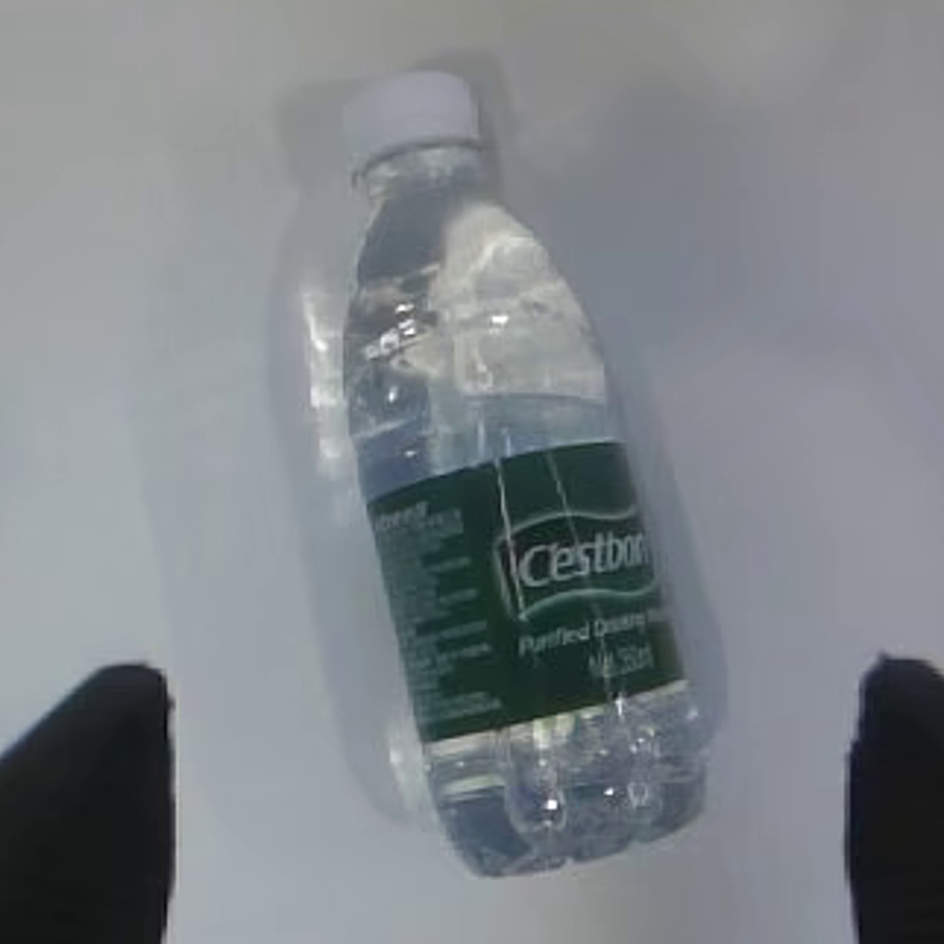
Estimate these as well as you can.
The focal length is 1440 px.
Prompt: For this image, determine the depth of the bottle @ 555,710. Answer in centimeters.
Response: 28.9

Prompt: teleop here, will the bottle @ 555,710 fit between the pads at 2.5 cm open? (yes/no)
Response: No.

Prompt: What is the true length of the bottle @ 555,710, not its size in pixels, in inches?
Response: 6.9

